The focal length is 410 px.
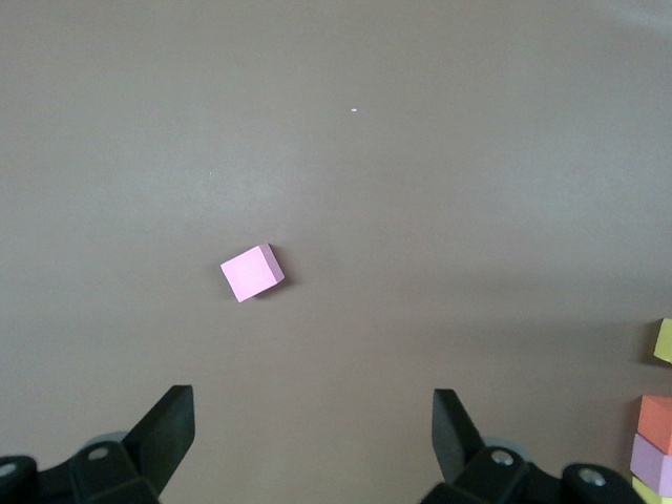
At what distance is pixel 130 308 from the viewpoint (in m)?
0.64

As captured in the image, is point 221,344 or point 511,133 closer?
point 511,133

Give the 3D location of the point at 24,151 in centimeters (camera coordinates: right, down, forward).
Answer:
(-49.1, -16.3, 62.9)

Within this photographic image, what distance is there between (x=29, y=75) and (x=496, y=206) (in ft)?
2.41

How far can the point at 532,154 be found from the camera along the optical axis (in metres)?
0.59

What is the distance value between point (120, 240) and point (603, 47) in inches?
30.36

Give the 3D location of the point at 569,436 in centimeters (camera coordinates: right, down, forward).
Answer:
(35.5, 27.7, 62.2)

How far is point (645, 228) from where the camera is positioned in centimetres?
59.2

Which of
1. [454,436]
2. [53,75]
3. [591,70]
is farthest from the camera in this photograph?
[53,75]

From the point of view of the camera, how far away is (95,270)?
639 millimetres

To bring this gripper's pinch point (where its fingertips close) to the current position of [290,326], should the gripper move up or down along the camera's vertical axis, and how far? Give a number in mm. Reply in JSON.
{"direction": "down", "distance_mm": 45}

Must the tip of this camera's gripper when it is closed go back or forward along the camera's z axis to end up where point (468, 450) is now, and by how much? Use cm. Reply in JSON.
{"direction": "back", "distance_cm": 5.0}

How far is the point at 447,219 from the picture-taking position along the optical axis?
60.5 cm

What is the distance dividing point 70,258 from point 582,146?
0.80 meters

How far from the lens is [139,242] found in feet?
2.07

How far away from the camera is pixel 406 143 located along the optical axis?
23.58 inches

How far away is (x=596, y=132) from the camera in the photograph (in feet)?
1.92

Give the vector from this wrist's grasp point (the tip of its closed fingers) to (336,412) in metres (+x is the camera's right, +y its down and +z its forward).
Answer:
(0.006, 0.182, 0.473)

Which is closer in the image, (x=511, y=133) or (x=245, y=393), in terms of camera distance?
(x=511, y=133)

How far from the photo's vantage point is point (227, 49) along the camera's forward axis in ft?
1.97

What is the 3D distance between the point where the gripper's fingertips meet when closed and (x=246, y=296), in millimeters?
423

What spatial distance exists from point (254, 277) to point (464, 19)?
47.6 centimetres

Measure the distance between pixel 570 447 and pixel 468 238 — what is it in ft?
1.19

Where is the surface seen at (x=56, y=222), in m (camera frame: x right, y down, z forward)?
(-0.446, -0.054, 0.636)

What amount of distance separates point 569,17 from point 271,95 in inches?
17.38

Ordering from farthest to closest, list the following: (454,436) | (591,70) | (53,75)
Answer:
(53,75) → (591,70) → (454,436)
